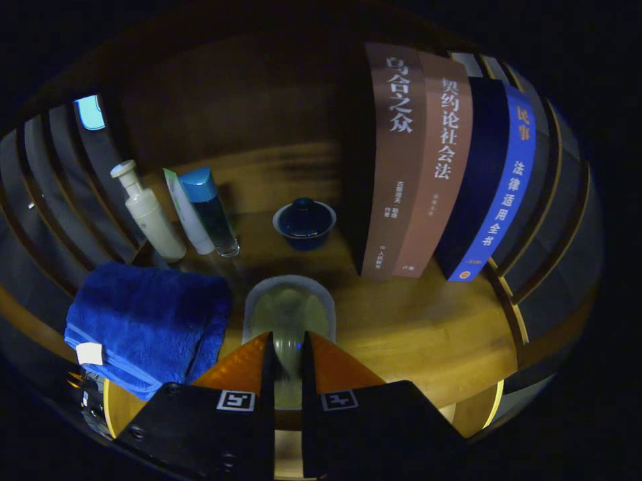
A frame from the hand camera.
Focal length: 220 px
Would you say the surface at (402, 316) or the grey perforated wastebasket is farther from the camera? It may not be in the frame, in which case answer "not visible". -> not visible
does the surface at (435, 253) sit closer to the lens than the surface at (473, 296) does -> No.
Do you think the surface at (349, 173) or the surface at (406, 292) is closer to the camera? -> The surface at (406, 292).
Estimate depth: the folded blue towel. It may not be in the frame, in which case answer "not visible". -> Around 13.3 cm.
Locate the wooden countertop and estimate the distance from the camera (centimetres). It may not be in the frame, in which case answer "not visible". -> (419, 327), 19.0 cm
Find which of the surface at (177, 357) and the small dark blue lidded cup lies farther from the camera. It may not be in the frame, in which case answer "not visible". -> Probably the small dark blue lidded cup.
